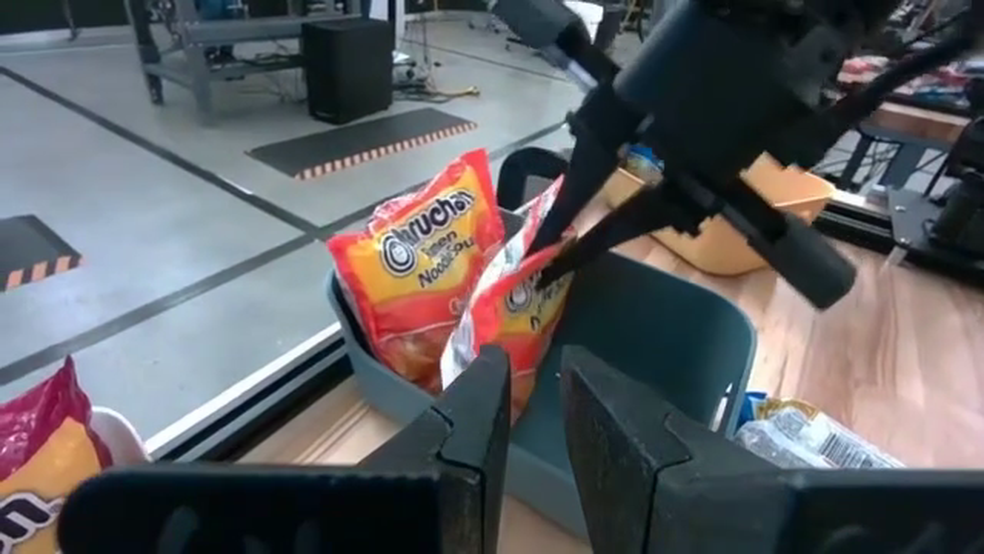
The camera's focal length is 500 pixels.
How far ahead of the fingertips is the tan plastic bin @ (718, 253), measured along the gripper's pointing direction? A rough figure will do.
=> Around 327 millimetres forward.
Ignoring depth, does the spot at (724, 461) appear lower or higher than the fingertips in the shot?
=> The spot at (724, 461) is lower in the shot.
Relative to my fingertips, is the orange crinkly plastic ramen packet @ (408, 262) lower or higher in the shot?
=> The orange crinkly plastic ramen packet @ (408, 262) is higher in the shot.
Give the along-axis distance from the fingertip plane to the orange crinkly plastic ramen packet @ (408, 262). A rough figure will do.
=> It's 150 millimetres.
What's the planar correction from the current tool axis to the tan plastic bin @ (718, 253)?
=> To line the gripper up with the tan plastic bin @ (718, 253) in its own frame, it should move 187 millimetres right and 71 millimetres down.
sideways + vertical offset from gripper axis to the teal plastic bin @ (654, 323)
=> Move the gripper 85 millimetres right and 72 millimetres down.
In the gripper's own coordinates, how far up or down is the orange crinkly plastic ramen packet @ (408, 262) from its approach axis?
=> Move 24 millimetres down.
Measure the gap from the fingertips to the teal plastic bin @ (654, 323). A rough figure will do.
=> 211 millimetres away.
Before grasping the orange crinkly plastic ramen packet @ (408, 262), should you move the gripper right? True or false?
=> false
